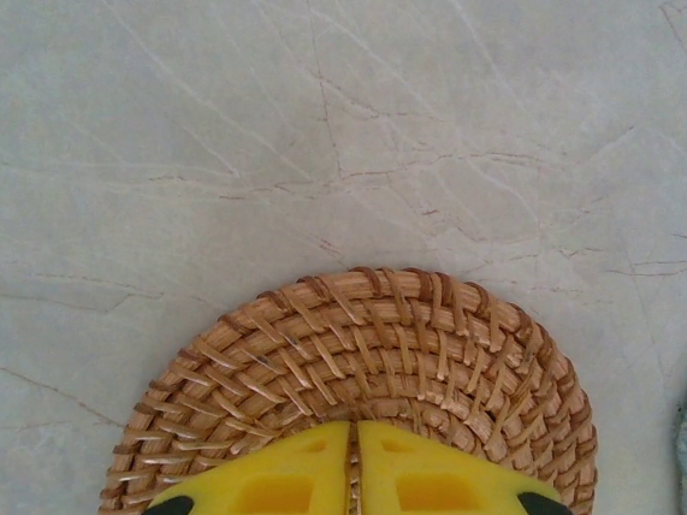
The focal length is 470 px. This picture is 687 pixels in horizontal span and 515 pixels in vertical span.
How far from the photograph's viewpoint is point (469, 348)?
9.1 centimetres

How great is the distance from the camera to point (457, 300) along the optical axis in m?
0.09

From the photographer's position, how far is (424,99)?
8.4 cm

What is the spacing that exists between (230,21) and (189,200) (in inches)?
1.17

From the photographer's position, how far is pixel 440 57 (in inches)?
3.26

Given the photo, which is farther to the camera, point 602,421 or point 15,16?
point 602,421

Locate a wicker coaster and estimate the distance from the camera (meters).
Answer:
(368, 349), 0.088 meters

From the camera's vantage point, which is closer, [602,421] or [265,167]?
[265,167]

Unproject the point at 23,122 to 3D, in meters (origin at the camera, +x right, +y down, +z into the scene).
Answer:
(-0.050, -0.021, 0.075)

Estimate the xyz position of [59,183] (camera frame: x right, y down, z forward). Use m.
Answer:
(-0.046, -0.012, 0.077)

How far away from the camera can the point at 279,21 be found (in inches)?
3.05

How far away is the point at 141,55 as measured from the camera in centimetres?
7.5

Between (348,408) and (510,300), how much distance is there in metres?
0.04

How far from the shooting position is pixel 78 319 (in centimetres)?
8.3

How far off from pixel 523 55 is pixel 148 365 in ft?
0.29

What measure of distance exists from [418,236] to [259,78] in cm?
4.0

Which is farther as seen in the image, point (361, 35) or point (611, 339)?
point (611, 339)

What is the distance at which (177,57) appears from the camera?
7.6cm
